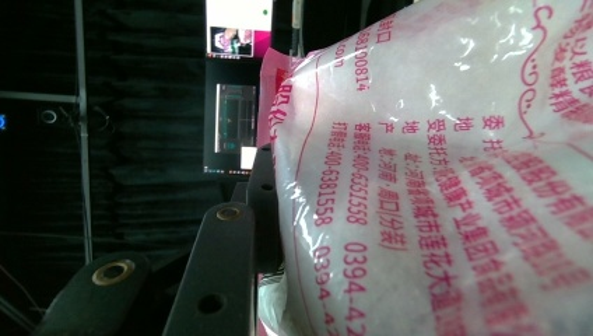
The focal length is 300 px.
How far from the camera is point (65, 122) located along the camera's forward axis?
217.9 cm

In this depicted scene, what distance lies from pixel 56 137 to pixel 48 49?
0.612 meters

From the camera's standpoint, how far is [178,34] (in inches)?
84.47

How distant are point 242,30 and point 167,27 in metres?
0.705

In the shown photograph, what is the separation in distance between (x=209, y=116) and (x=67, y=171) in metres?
1.270

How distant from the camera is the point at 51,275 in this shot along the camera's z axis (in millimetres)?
2347

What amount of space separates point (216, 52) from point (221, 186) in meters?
0.904

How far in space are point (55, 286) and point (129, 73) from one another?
1761 mm

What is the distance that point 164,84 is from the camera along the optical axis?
85.88 inches

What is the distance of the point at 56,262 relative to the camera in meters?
2.334

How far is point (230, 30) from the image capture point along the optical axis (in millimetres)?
1797

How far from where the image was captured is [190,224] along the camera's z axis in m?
2.319

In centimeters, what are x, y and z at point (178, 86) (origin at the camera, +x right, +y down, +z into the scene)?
(-85.3, -59.3, 218.5)

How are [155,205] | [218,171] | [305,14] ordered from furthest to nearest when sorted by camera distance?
[155,205]
[218,171]
[305,14]

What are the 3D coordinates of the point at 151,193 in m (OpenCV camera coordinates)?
(-1.091, 0.193, 2.281)

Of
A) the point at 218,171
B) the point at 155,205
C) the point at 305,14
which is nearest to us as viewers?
the point at 305,14

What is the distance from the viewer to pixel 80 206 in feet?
7.464

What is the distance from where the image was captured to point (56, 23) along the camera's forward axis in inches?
81.86

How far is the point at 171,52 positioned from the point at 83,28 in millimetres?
617

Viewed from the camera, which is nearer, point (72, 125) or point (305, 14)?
point (305, 14)

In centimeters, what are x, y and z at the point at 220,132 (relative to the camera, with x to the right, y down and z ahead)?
(-46.4, -21.9, 185.2)

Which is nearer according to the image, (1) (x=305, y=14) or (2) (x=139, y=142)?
(1) (x=305, y=14)

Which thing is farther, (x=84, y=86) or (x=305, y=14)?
(x=84, y=86)
